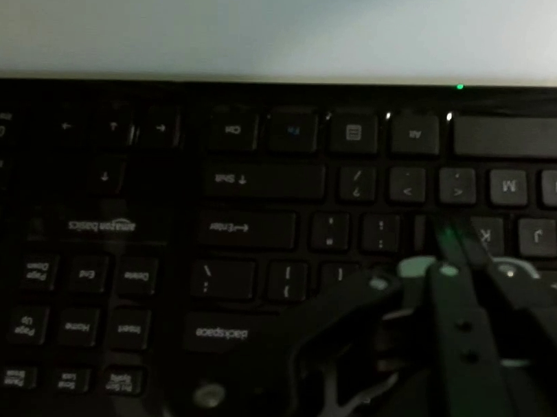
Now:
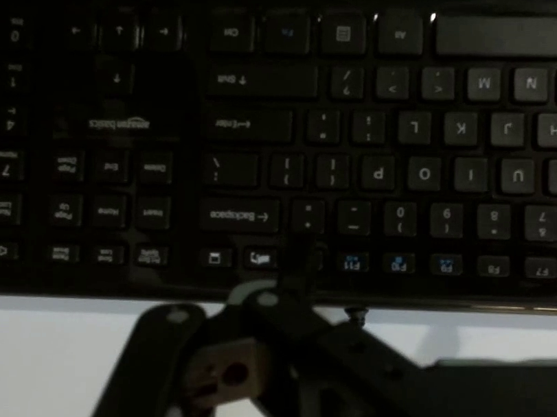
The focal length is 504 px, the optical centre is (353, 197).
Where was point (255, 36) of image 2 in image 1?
[258, 133]
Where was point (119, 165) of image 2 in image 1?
[96, 273]
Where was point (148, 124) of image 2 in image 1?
[133, 226]
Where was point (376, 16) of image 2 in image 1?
[388, 114]
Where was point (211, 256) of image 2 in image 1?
hidden
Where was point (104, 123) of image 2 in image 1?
[85, 225]
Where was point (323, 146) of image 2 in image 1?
[329, 253]
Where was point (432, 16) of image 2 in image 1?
[448, 115]
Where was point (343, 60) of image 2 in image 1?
[353, 159]
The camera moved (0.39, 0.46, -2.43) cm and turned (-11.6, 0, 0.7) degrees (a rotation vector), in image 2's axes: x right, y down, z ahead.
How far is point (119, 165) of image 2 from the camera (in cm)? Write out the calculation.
Same point in image 1: (96, 273)
Lens distortion: small
Corrected for the turn = (96, 273) rotated by (11.6, 0, -0.7) degrees = (99, 173)
Parallax in x = 99 - 119 = -20 px
Pixels from centre = 99 - 353 = -254 px
Depth = (focal length · move right - pixels from centre · move ahead) / parallax = (504 · 0.39 - (-254) · (-2.43)) / (-20) = (196.56 - 617.22) / (-20) = -420.66 / (-20) = 21.0 cm
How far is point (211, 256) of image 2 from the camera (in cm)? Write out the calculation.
Same point in image 1: hidden, so can't triangulate
Estimated depth ≈ 21.0 cm
